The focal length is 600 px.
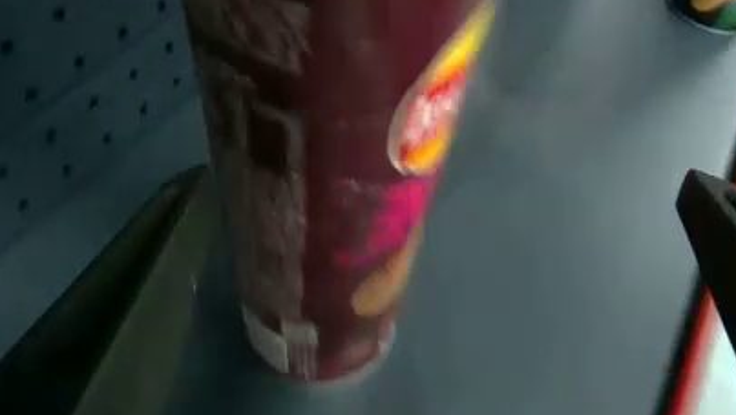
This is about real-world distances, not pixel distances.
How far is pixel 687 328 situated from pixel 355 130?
0.23 m

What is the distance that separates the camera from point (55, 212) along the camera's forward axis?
1.002 ft

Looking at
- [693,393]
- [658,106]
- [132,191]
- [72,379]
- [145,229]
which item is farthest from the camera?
[658,106]

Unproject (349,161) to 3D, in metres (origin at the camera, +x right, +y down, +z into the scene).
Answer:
(-0.004, -0.010, 0.140)

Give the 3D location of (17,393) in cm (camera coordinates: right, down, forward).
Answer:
(-4.2, 2.3, 7.4)

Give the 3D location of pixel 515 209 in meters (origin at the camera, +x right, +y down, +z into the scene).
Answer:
(0.081, 0.001, 0.323)

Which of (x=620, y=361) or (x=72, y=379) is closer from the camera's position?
(x=72, y=379)

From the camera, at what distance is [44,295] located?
278mm

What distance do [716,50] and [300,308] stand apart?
1.259 ft

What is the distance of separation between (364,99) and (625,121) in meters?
0.30

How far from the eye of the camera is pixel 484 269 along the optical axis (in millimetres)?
299

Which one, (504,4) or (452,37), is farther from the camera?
(504,4)

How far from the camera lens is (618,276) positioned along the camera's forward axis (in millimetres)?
301

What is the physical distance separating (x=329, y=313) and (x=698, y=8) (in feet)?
1.27

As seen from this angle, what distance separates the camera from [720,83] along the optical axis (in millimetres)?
397

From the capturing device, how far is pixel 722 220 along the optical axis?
0.10 meters

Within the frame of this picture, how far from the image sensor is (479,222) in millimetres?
316

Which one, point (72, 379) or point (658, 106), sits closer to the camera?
point (72, 379)

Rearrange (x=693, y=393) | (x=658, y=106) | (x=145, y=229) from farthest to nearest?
(x=658, y=106)
(x=693, y=393)
(x=145, y=229)

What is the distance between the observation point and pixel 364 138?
134 millimetres

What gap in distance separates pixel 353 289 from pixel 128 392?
109 mm

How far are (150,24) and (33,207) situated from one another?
0.341 feet

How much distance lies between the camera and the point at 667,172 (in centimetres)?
34.6
